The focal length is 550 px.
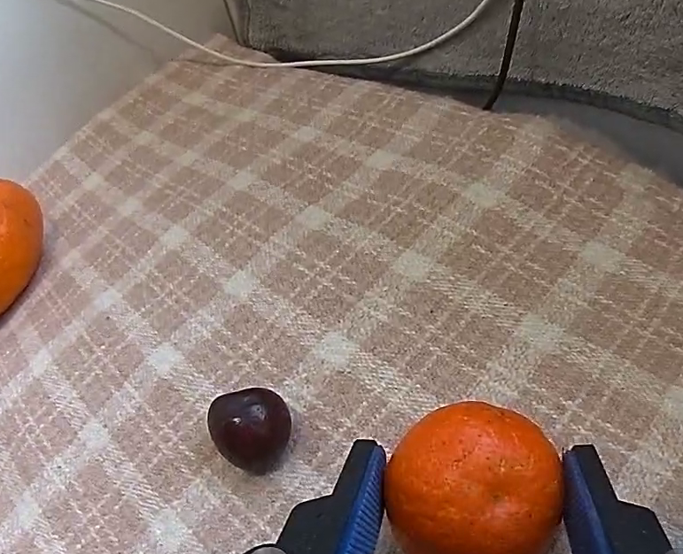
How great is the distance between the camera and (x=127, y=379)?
185 mm

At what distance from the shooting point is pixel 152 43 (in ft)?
1.095

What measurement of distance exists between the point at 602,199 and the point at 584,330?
5.9 centimetres

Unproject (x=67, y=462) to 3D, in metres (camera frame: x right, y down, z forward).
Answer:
(-0.101, 0.062, 0.169)

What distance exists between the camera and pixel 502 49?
22.1cm

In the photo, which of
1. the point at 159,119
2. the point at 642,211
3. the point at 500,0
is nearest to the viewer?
the point at 642,211

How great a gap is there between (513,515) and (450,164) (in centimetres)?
14.5

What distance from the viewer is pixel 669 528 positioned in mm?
107

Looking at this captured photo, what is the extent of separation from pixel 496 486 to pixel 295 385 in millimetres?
81

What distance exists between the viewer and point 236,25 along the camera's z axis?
1.167 feet

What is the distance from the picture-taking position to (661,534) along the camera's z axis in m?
0.072

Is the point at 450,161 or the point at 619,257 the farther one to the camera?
the point at 450,161

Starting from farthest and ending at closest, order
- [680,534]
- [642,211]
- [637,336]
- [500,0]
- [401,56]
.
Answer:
1. [401,56]
2. [500,0]
3. [642,211]
4. [637,336]
5. [680,534]

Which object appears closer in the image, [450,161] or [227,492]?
[227,492]

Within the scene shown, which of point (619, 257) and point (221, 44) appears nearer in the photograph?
point (619, 257)

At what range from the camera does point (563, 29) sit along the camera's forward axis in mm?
193

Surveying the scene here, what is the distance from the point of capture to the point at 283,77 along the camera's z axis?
0.967 ft

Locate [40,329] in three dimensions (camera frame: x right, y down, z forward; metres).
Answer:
(-0.137, 0.020, 0.217)

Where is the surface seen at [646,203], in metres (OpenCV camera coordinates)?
(0.109, -0.029, 0.176)

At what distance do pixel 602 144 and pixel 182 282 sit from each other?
0.180 metres

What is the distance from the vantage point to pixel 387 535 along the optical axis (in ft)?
0.420

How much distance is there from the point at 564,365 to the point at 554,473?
0.049m

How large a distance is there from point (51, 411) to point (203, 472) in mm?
77
